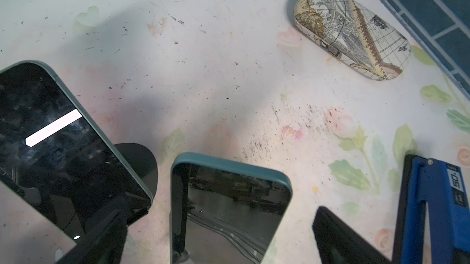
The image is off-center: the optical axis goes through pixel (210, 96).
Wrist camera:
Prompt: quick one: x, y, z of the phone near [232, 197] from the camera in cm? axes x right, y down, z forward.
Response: (0.9, 5.0, 11.6)

